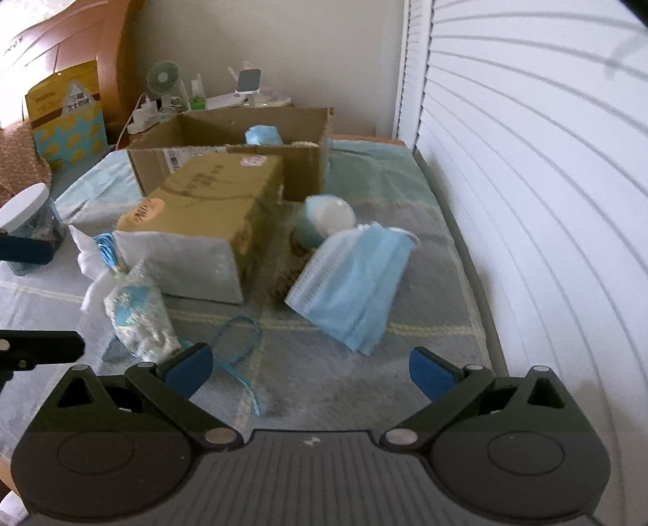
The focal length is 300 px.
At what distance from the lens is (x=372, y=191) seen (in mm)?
323

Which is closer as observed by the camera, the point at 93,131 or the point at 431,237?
the point at 431,237

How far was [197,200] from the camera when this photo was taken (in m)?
0.200

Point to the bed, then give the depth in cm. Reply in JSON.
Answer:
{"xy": [405, 336], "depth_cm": 19.2}

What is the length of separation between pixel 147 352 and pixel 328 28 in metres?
0.985

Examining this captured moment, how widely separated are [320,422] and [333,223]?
0.134 meters

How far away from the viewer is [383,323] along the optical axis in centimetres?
17.8

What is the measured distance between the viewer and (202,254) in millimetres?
181

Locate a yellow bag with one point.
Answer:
(68, 114)

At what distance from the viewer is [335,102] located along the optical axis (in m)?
0.915

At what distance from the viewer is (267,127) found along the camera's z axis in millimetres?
316

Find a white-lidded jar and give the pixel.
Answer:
[29,217]

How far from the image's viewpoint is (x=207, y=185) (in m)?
0.217

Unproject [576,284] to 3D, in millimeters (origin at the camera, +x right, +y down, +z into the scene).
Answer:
(134, 9, 122)

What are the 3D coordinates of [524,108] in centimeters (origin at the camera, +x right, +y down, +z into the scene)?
(14.5, -11.3, 16.6)

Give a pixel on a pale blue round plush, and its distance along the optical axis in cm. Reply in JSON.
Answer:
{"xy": [327, 221], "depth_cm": 21.9}

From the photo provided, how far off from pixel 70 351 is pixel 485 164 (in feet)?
1.074

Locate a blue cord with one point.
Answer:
(240,340)

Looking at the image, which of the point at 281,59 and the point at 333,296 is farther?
the point at 281,59

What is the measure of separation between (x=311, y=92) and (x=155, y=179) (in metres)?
0.763

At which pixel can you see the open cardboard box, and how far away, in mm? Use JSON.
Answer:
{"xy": [228, 135], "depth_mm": 394}

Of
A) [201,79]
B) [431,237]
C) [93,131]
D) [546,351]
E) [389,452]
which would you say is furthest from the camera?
[201,79]

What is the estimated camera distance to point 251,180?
0.737ft
